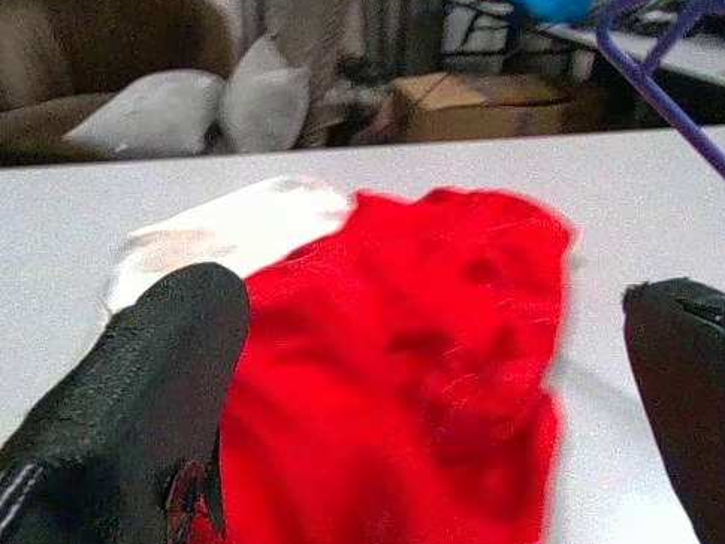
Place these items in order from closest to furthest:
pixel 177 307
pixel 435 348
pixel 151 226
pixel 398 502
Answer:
pixel 177 307 < pixel 398 502 < pixel 435 348 < pixel 151 226

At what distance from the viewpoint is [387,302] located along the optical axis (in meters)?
0.33

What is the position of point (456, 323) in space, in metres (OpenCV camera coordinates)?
(0.047, 0.026, 0.306)

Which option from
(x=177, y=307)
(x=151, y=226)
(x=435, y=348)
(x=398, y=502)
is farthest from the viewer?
(x=151, y=226)

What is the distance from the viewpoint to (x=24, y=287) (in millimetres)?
370

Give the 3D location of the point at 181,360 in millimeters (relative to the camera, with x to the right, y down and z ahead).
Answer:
(-21, 11, 74)

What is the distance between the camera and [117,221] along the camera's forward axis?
1.468 ft

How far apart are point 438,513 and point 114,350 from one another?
0.585 feet

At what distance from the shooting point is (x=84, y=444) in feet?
0.20

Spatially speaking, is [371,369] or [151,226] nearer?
[371,369]

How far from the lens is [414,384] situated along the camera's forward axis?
275 mm

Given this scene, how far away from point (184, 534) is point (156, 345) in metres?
0.03

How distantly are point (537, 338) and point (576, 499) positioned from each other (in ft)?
0.29

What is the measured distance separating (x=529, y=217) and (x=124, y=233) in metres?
0.28

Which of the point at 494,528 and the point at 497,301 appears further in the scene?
the point at 497,301

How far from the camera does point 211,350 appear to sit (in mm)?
84

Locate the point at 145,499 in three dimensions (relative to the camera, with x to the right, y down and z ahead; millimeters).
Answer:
(-23, 24, 67)

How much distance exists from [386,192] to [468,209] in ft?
0.30

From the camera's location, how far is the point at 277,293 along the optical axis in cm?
32.0

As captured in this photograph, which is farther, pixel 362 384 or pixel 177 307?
pixel 362 384

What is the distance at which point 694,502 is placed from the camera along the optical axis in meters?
0.08

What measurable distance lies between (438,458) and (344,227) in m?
0.22

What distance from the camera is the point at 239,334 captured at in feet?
0.33
